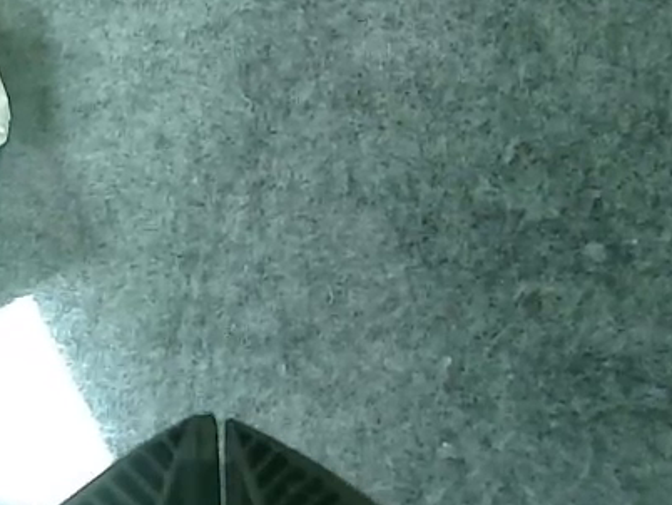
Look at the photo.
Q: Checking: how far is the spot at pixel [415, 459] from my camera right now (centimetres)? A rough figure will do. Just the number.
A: 25
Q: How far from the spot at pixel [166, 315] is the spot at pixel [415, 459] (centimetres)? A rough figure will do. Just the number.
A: 10
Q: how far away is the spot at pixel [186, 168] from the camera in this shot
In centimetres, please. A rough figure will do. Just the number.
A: 25
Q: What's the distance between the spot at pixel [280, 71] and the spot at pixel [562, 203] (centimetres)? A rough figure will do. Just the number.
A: 10
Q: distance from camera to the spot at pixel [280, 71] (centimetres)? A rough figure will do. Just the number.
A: 26
